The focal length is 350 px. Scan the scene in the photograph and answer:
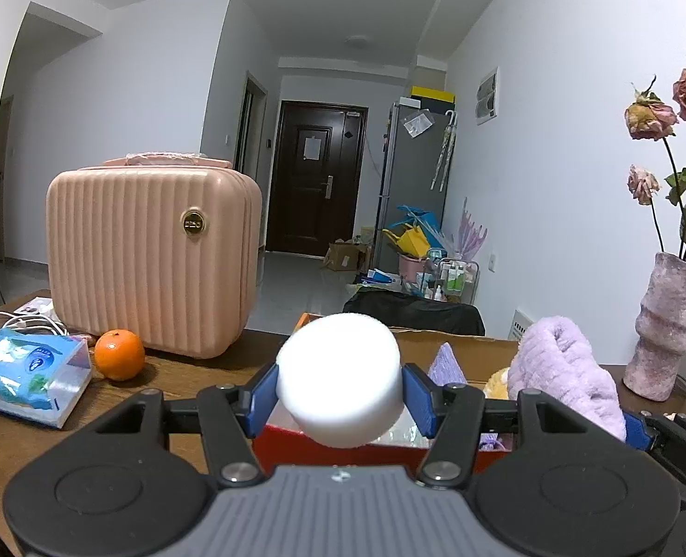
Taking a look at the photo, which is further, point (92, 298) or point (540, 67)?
point (540, 67)

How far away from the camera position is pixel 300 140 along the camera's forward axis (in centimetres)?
438.6

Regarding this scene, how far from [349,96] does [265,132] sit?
4.043ft

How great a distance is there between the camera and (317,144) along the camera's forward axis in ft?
14.431

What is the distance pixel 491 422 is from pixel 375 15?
11.541ft

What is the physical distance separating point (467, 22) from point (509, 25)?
898 millimetres

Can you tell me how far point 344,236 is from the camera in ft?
15.467

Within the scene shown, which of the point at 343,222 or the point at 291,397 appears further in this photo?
the point at 343,222

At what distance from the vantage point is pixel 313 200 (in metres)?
4.589

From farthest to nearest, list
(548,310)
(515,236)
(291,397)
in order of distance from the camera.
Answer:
(515,236)
(548,310)
(291,397)

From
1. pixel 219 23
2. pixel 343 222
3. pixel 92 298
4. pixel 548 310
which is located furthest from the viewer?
pixel 343 222

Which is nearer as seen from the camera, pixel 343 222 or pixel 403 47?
pixel 403 47

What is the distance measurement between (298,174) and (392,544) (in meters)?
4.735

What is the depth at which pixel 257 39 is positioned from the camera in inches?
113.72

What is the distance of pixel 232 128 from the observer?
9.536 feet

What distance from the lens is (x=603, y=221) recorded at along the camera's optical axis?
0.847m

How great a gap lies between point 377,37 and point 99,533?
4.016 metres

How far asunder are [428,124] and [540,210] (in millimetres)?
1745

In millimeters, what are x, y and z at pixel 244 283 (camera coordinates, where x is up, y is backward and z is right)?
(-6, -431, -125)

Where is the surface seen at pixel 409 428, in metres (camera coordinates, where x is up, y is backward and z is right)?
(-0.118, -0.251, 0.052)

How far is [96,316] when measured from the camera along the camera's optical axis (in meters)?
0.376

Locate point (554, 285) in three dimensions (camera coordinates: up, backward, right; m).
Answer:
(-0.023, -1.119, 0.787)

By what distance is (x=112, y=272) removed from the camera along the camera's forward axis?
0.362 m
